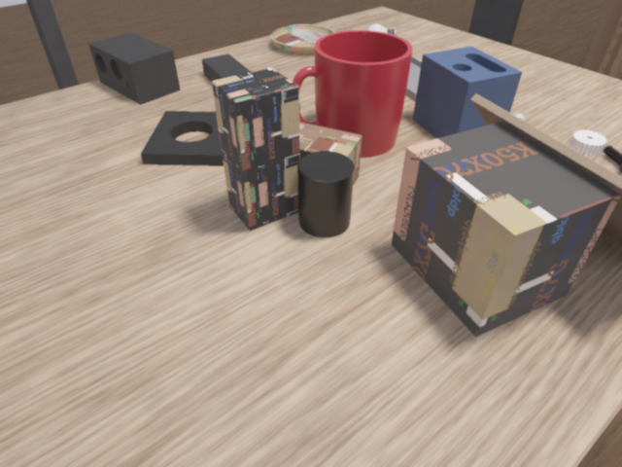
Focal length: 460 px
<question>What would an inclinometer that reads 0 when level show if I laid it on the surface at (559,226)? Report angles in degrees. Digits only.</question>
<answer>90</answer>
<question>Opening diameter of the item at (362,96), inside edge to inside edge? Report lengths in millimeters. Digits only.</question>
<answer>88</answer>
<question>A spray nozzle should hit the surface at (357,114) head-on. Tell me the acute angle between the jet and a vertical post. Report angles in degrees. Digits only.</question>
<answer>88</answer>
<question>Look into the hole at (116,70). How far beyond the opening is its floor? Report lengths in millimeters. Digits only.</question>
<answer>7</answer>
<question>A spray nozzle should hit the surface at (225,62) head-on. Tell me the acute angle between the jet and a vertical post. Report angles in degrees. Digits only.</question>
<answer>0</answer>
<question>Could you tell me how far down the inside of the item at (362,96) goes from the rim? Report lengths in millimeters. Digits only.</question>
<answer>95</answer>
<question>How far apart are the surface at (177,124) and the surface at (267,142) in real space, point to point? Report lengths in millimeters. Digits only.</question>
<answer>205</answer>
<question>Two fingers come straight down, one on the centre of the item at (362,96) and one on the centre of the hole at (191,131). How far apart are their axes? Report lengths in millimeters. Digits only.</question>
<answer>182</answer>
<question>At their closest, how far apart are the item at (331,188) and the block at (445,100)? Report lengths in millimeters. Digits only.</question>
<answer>161</answer>
